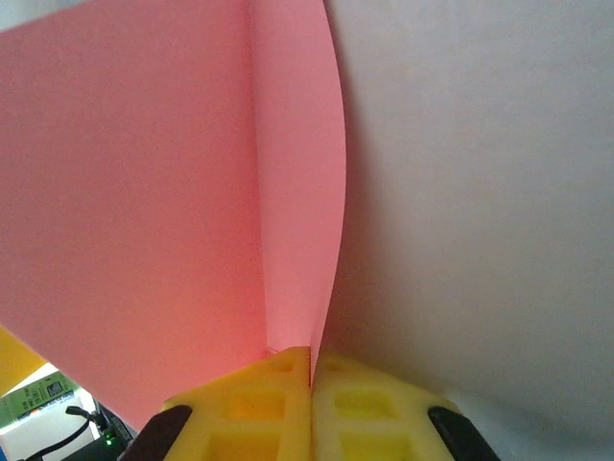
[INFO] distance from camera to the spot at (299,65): 7.8 centimetres
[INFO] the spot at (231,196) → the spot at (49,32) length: 5.3 centimetres
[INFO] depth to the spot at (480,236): 6.0 centimetres
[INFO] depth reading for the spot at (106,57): 8.5 centimetres
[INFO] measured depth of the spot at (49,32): 8.0 centimetres
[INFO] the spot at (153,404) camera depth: 10.7 centimetres
